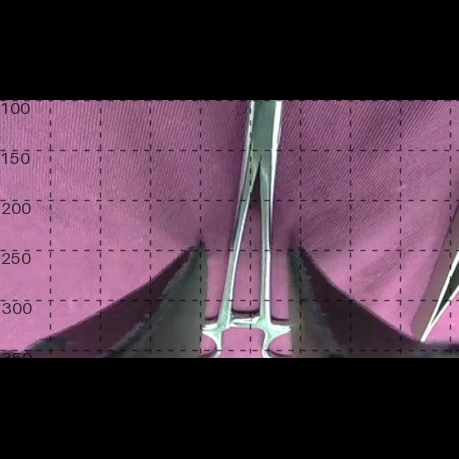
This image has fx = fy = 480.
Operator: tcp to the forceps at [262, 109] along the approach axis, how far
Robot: 0.4 inches.
